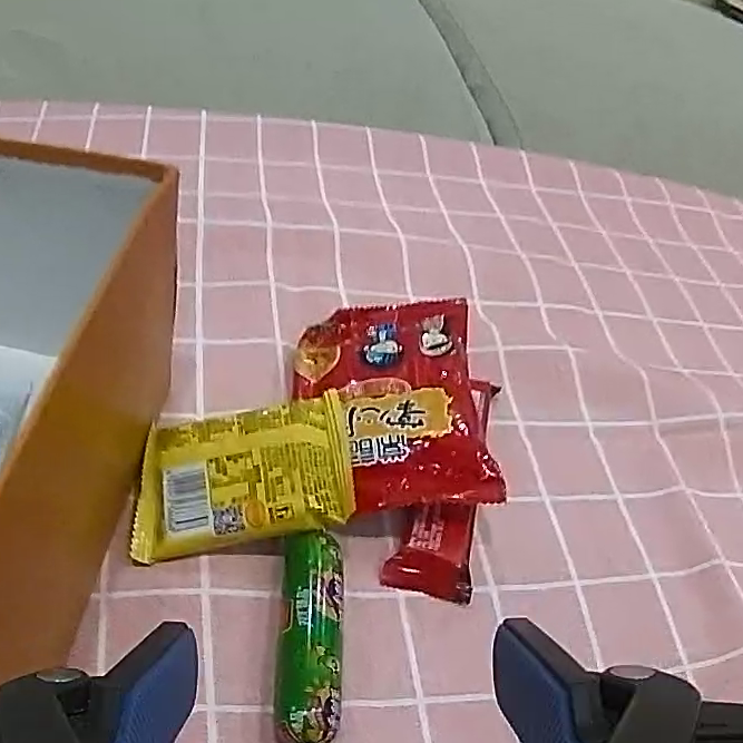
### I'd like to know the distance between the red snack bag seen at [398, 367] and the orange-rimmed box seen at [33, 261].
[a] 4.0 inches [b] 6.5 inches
b

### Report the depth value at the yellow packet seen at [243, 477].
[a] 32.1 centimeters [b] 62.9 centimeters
a

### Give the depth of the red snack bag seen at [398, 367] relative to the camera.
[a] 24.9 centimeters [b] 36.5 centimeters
b

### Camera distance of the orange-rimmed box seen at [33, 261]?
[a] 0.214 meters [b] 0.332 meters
b

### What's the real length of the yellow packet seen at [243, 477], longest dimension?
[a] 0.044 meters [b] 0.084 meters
b

